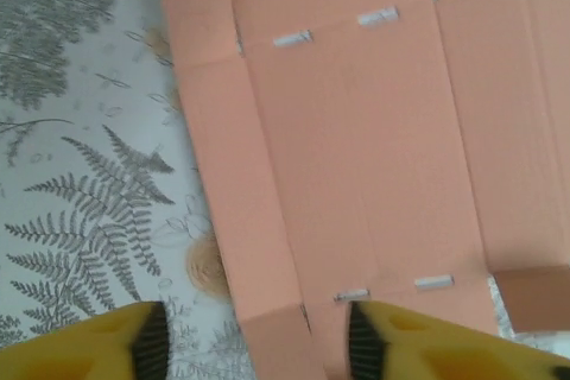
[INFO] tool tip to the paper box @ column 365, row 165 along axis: 15.2 centimeters.
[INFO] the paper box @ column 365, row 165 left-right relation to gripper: Right.
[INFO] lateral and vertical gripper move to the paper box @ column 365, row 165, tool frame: Right 5.9 centimeters / down 4.2 centimeters.
